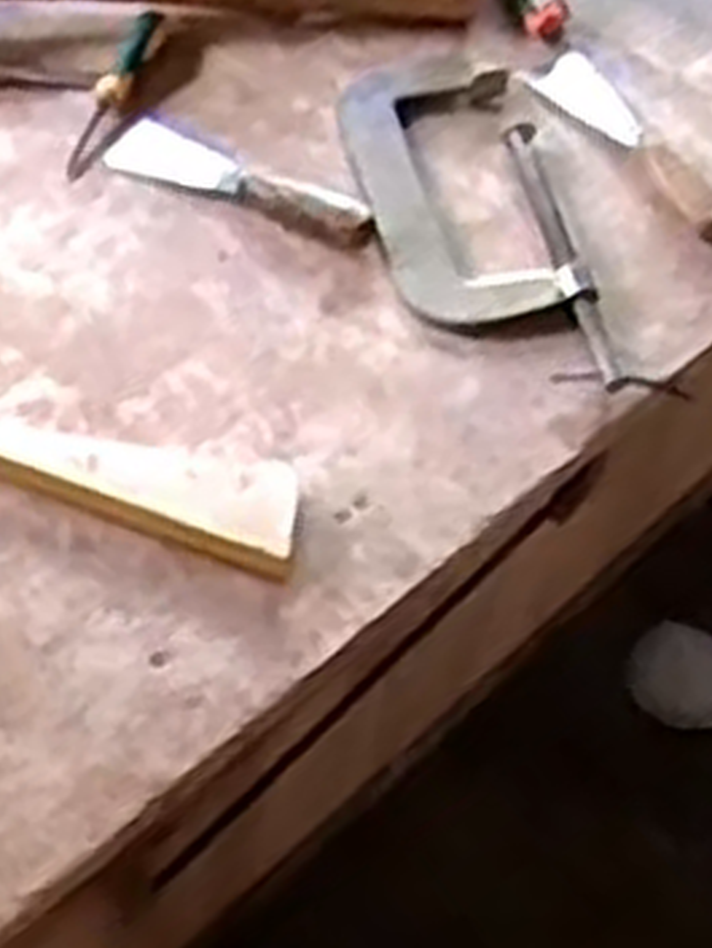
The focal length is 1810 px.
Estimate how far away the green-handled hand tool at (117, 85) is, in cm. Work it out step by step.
Opposite edges: (157, 11), (71, 182)
Real size across the view ≈ 11.0 cm
Size in the image = √((157 − 71)² + (182 − 11)²) = 191 px
Distance from the camera = focal length × real size ÷ size in the image = 1810 × 11.0 ÷ 191 = 104.2 cm
